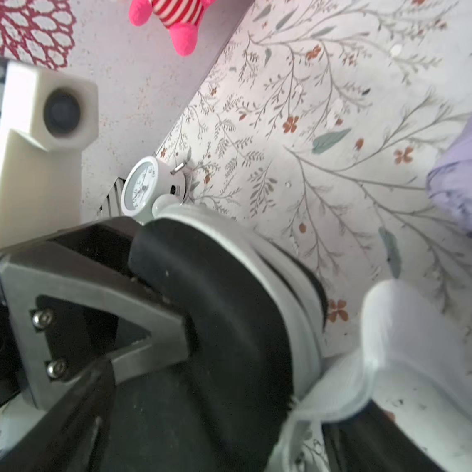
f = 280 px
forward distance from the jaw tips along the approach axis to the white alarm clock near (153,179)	0.264 m
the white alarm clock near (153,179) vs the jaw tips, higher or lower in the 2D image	Higher
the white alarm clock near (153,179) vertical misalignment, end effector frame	0.027 m down
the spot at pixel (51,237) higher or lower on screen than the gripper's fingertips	Higher
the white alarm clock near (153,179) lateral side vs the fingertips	Left
